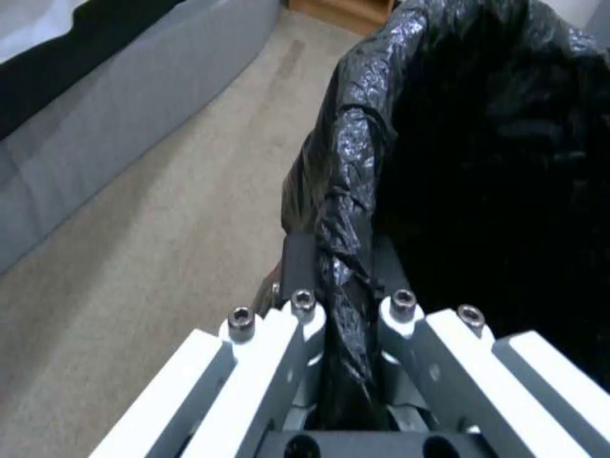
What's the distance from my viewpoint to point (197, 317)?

~0.494 m

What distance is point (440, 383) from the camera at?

~0.074 m

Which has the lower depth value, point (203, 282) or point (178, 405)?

Point (178, 405)

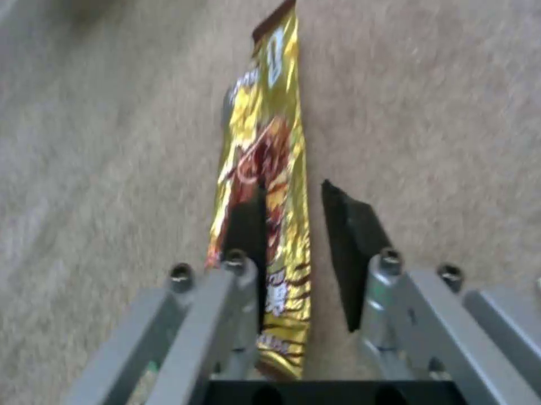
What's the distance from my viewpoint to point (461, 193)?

~0.167 m

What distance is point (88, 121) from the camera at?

~0.262 m

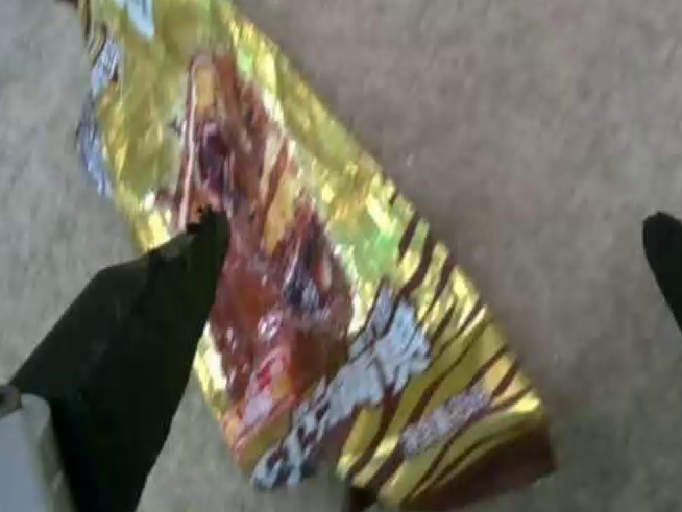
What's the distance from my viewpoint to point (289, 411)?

~0.136 m

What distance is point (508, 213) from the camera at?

~0.134 m

